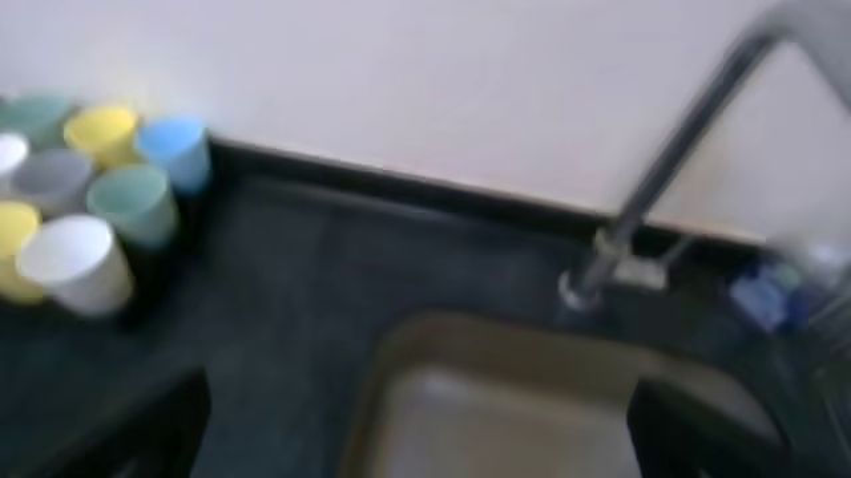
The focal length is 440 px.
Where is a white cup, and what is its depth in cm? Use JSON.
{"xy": [72, 259], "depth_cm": 40.2}
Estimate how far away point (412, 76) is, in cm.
45.2
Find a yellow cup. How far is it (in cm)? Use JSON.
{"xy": [101, 126], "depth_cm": 51.9}
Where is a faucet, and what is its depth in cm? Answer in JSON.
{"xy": [817, 24], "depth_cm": 26.8}
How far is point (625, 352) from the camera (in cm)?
48.2
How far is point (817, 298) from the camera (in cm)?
45.9
